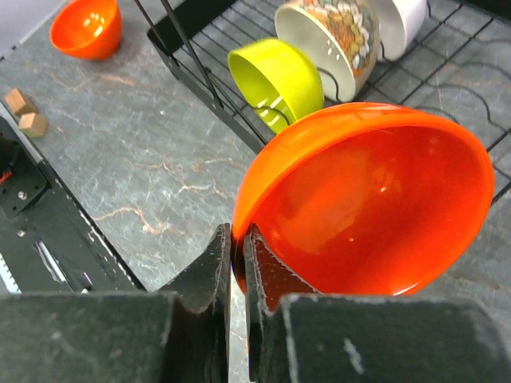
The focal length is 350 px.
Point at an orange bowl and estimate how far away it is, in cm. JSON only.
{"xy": [365, 195], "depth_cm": 18.2}
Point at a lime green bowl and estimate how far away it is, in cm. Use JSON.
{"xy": [275, 75], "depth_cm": 29.5}
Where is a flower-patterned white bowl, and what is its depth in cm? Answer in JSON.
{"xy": [327, 27], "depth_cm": 29.0}
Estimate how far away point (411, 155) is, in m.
0.162
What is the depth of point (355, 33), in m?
0.298
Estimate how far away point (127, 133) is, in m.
0.469
